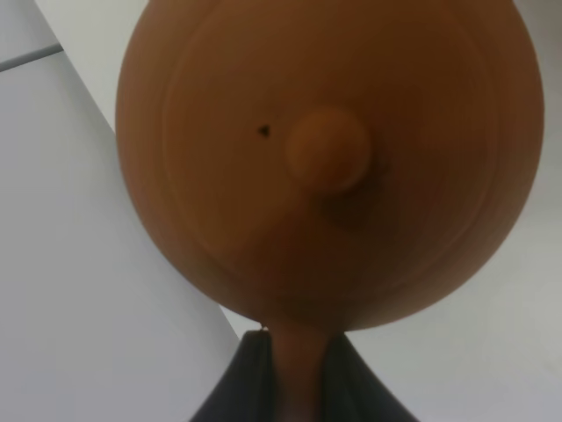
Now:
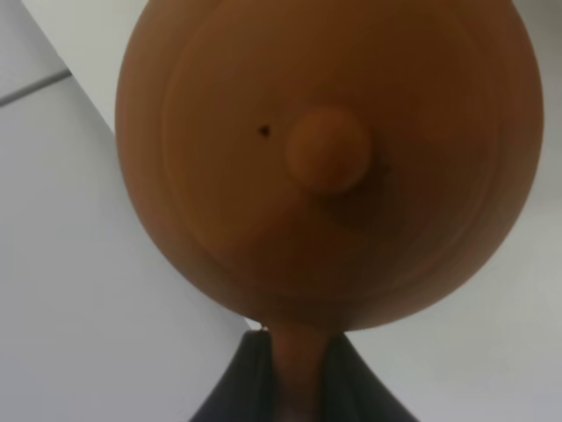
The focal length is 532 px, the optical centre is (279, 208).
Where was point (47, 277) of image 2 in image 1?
[24, 257]
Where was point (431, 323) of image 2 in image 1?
[411, 329]
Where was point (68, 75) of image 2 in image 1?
[60, 50]
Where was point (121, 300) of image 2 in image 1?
[98, 286]
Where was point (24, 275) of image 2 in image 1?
[0, 254]
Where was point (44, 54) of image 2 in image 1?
[37, 28]
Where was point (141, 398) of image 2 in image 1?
[111, 387]
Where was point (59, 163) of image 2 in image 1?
[44, 141]
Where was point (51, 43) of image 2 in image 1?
[45, 17]
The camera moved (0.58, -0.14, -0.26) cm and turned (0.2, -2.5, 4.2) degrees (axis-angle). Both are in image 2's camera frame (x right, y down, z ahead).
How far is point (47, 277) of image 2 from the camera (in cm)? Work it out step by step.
In image 1: (24, 257)
Lens distortion: small
With the camera's turn undone = (24, 257) rotated by (-0.2, 2.5, -4.2) degrees = (56, 275)
Disparity in x = 56 - 47 = 9 px, too small to triangulate
Depth by eye ~ 29.2 cm
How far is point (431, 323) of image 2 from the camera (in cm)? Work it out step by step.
In image 1: (411, 329)
Lens distortion: small
With the camera's turn undone = (411, 329) rotated by (-0.2, 2.5, -4.2) degrees = (445, 321)
Disparity in x = 445 - 431 = 14 px
Pixels from centre = 445 - 279 = 166 px
Depth = (focal length * move right - pixels from centre * move ahead) / disparity = (532 * 0.58 - 166 * (-0.26)) / 14 = (308.56 - (-43.16)) / 14 = 351.72 / 14 = 25.1 cm
